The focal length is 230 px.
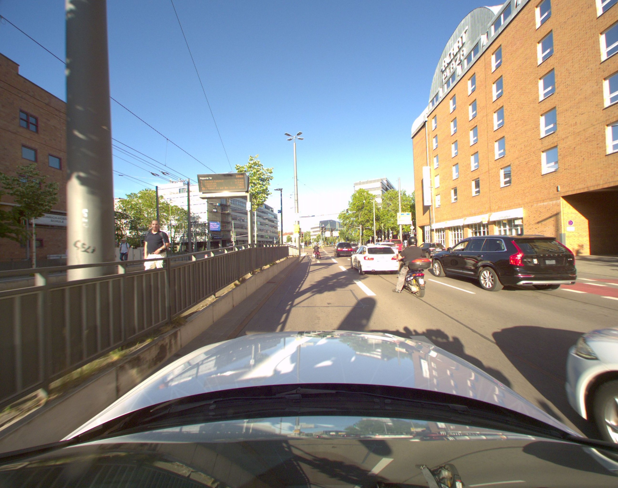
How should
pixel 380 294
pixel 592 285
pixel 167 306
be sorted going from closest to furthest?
1. pixel 167 306
2. pixel 380 294
3. pixel 592 285

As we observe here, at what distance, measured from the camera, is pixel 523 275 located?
6.25 meters

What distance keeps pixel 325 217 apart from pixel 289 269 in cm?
2688

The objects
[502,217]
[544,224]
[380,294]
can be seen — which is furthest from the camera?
[502,217]

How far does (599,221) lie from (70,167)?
26491mm

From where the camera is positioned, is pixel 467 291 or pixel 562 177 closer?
pixel 467 291

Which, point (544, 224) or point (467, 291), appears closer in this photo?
point (467, 291)

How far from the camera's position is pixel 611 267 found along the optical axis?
37.2 ft

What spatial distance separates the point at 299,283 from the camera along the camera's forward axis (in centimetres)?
915

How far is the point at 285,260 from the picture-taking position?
14.4 metres

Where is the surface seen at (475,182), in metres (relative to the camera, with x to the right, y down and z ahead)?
(17.70, -6.46, 25.31)

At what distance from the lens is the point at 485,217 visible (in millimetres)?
22757

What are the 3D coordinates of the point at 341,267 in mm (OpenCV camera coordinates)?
(1768, 1590, 14671)

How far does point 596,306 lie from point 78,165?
9636 millimetres

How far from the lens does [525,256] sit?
6294 mm

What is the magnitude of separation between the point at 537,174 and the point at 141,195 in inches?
3383

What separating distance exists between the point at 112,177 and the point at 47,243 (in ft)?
121

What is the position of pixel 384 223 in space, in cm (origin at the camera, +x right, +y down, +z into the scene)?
(2429, -648, 7911)

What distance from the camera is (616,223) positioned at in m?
16.2

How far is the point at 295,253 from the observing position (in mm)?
22753

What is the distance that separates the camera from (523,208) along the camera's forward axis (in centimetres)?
1931

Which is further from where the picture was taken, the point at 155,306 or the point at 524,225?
the point at 524,225

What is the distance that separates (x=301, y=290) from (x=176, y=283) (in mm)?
4667
